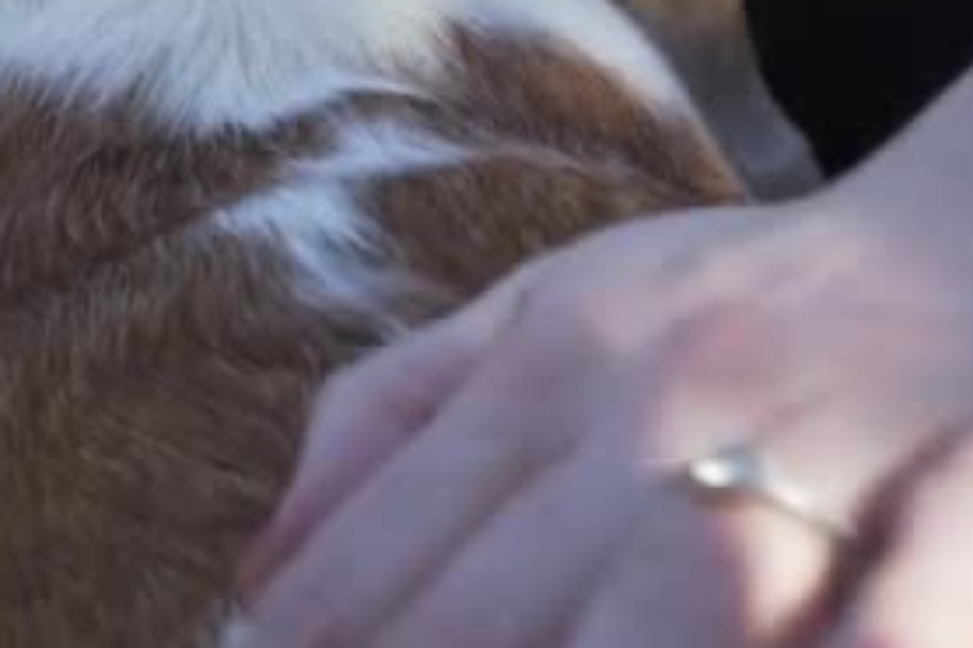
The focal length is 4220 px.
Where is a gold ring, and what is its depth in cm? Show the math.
Position in the image: (764, 492)
Endpoints: (694, 460), (855, 530)
Size in pixels = √((855 - 694)² + (530 - 460)²) = 176 px
True size ≈ 1.8 cm
Depth = focal length · true size / size in pixels = 4220 · 1.8 / 176 = 43.2 cm
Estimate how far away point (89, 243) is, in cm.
62.0
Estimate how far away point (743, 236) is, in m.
0.463
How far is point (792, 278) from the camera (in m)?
0.456
